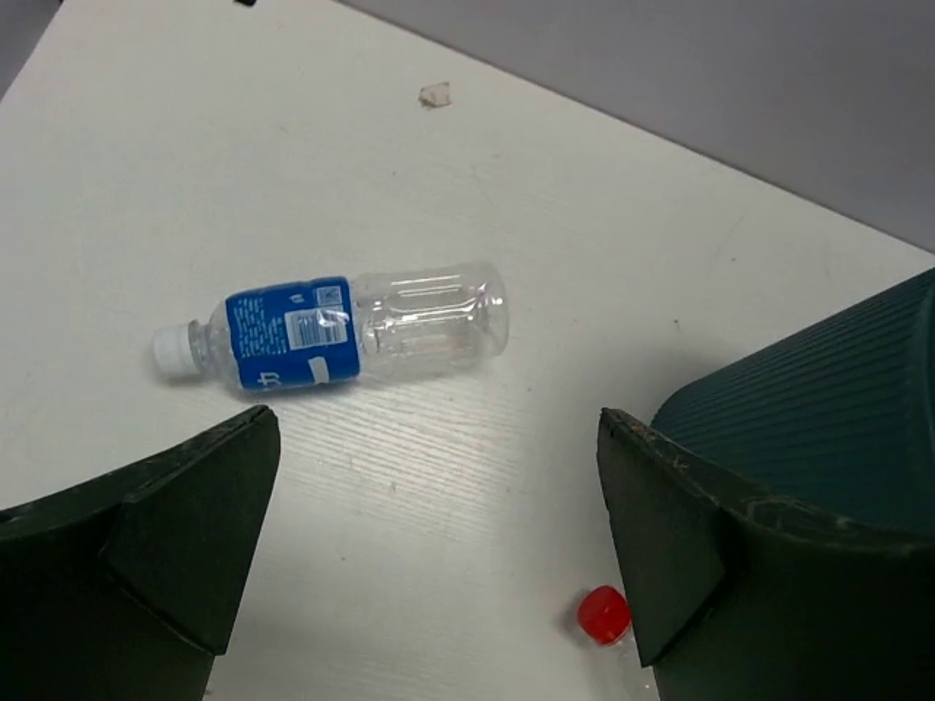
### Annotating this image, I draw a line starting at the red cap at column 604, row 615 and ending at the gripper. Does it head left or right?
Left.

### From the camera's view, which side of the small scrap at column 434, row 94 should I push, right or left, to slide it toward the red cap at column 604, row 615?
Left.

